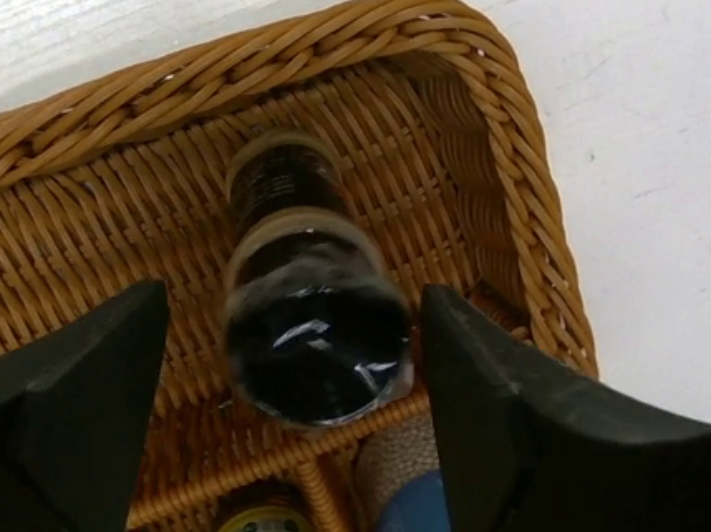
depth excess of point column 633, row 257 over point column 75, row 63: 3.1 in
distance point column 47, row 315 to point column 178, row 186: 2.7 in
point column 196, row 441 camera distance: 9.2 in
